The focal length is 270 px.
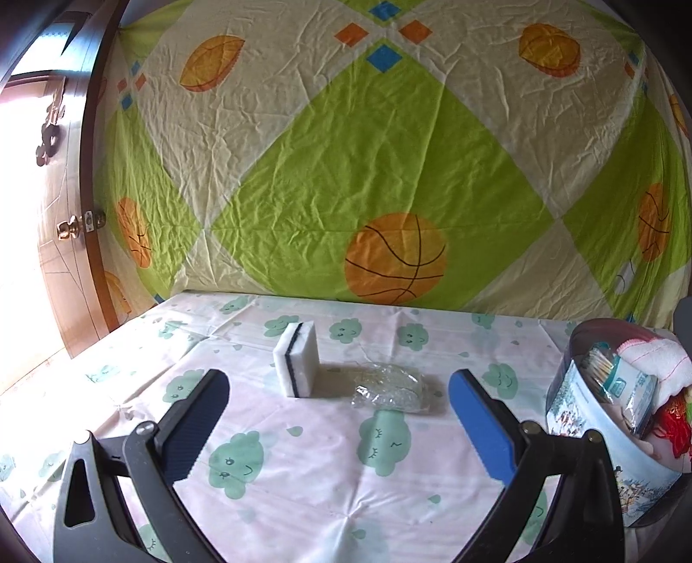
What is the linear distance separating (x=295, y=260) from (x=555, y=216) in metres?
0.41

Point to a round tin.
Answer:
[614,459]

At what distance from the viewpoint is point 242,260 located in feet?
1.39

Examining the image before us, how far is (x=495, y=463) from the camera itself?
0.201 ft

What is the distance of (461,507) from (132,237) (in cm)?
71.1

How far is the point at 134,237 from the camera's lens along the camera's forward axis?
46.3 cm

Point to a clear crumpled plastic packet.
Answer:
[389,386]

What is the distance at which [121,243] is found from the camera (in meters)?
0.50

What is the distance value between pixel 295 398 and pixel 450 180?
31.3cm

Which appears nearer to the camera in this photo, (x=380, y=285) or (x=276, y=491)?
(x=276, y=491)

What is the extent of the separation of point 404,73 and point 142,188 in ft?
1.71

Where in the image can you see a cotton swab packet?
(614, 381)

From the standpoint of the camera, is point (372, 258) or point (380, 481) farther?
point (372, 258)

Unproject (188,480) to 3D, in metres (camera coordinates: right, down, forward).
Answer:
(-0.115, 0.140, 0.141)

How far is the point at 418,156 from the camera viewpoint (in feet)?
0.96

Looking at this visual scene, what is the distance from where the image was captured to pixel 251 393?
0.24 m

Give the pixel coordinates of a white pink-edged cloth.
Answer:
(653,355)

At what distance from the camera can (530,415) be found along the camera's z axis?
0.19 m

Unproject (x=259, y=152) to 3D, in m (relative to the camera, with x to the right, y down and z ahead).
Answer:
(-0.116, -0.212, 0.336)

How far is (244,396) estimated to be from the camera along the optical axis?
0.24m

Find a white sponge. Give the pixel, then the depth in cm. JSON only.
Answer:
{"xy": [296, 360], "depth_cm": 22.2}

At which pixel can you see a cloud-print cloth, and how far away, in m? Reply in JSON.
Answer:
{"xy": [303, 477], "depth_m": 0.158}

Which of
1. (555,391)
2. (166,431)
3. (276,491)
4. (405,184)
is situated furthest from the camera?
(405,184)
